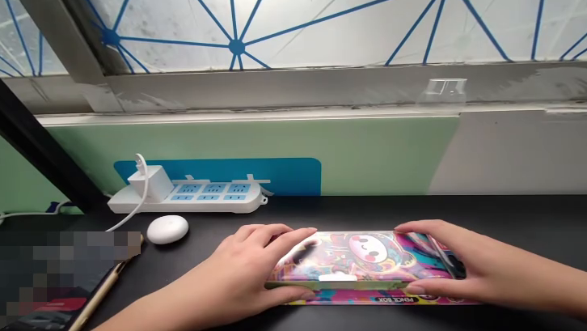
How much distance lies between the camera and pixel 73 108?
490mm

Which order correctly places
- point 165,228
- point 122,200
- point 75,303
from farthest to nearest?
point 122,200 > point 165,228 > point 75,303

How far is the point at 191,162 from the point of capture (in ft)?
1.410

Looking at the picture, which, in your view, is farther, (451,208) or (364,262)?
(451,208)

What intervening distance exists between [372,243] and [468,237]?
9.3 centimetres

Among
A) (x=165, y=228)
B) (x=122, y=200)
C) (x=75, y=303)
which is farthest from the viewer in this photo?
(x=122, y=200)

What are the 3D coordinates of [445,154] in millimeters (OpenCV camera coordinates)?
(236, -20, 402)

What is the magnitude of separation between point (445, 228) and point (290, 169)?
250 millimetres

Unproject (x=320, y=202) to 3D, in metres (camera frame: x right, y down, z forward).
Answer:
(0.049, 0.089, 0.446)

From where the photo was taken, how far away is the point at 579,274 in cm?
18.5

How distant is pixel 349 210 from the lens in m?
0.408

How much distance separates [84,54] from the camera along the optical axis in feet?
1.274

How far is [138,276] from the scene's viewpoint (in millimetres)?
282

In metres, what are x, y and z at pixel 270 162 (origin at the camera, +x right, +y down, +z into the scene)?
(-0.038, -0.005, 0.427)

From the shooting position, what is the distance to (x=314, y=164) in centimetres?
41.4

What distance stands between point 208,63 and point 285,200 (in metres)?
0.303

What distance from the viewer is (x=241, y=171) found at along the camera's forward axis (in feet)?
1.435

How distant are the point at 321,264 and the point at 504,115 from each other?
0.360 meters

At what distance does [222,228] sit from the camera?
36.3 centimetres

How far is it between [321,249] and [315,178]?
0.186 metres

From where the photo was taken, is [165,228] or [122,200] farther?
[122,200]

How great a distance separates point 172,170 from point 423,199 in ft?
1.413

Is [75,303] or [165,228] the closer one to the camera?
[75,303]
